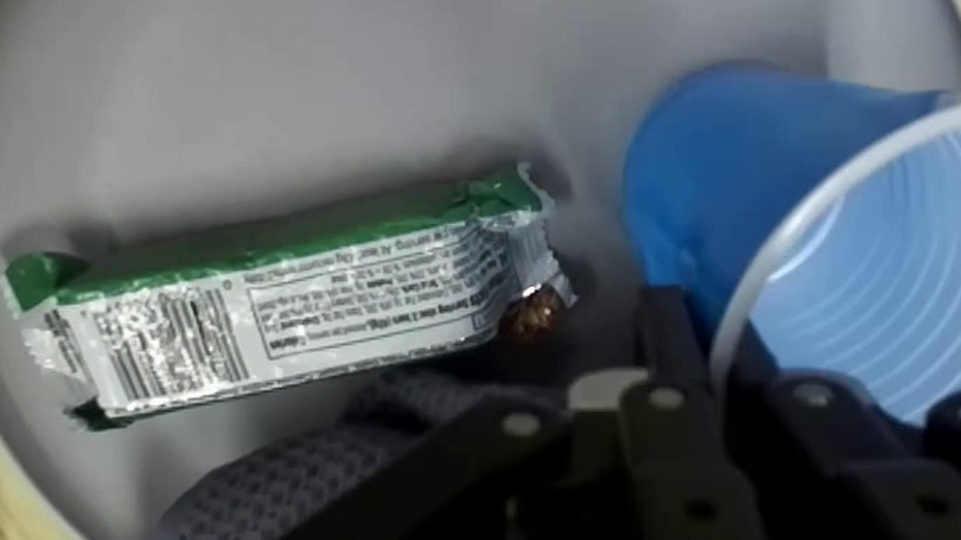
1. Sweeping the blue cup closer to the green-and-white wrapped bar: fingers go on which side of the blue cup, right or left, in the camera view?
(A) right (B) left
(A) right
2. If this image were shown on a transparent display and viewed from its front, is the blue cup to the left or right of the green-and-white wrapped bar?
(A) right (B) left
(A) right
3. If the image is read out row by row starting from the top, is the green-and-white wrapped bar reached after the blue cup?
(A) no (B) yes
(B) yes
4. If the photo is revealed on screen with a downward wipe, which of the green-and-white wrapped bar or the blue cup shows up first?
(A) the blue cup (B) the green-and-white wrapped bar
(A) the blue cup
